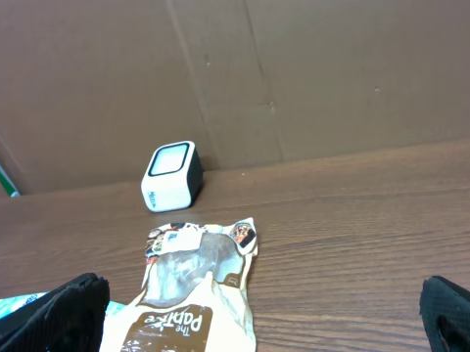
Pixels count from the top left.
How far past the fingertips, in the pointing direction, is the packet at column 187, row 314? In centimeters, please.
13.7 centimeters.

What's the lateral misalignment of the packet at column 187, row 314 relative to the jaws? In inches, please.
Best guess: 3.0 inches left.

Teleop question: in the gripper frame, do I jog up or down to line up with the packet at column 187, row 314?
Move down.

